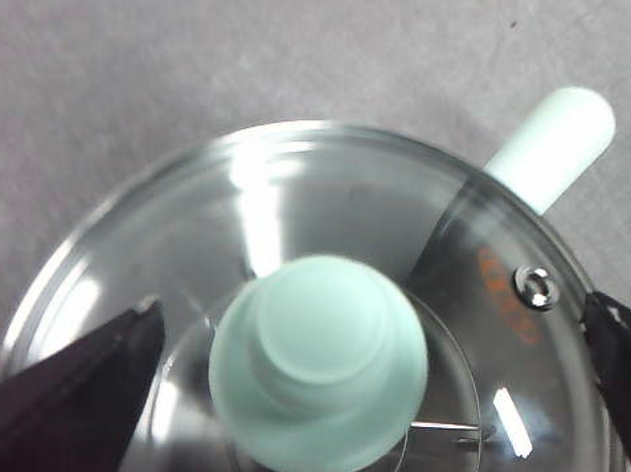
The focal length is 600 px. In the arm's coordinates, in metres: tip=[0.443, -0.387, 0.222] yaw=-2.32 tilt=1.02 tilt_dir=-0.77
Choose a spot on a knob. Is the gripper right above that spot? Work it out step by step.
Knob: pixel (319, 362)
Going straight down, the gripper lands at: (380, 314)
Offset right in the picture ≈ -0.012 m
Offset up in the picture ≈ -0.011 m
Picture right, in the arm's axes = (cos(yaw), sin(yaw)) = (cos(-2.32), sin(-2.32)) = (-0.681, -0.732)
Picture up, in the arm's axes = (-sin(yaw), cos(yaw)) = (0.732, -0.681)
Move = offset right * picture right + offset up * picture up = -0.012 * (-0.681, -0.732) + (-0.011) * (0.732, -0.681) = (0.000, 0.016) m
Target = tip + move = (0.443, -0.387) + (0.000, 0.016) = (0.443, -0.371) m
Distance to move = sqrt(0.000^2 + 0.016^2) = 0.016 m
Lined up (within 0.02 m)? 0.016 < 0.02, so yes
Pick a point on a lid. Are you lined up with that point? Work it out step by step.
Lid: pixel (498, 250)
Going straight down, the gripper lands at: (380, 314)
Offset right in the picture ≈ 0.037 m
Offset up in the picture ≈ 0.040 m
Picture right, in the arm's axes = (cos(yaw), sin(yaw)) = (cos(-2.32), sin(-2.32)) = (-0.681, -0.732)
Picture up, in the arm's axes = (-sin(yaw), cos(yaw)) = (0.732, -0.681)
Move = offset right * picture right + offset up * picture up = 0.037 * (-0.681, -0.732) + 0.040 * (0.732, -0.681) = (0.004, -0.054) m
Target = tip + move = (0.443, -0.387) + (0.004, -0.054) = (0.447, -0.441) m
Distance to move = sqrt(0.004^2 + (-0.054)^2) = 0.054 m
Lined up (within 0.02 m)? 0.054 >= 0.02, so no
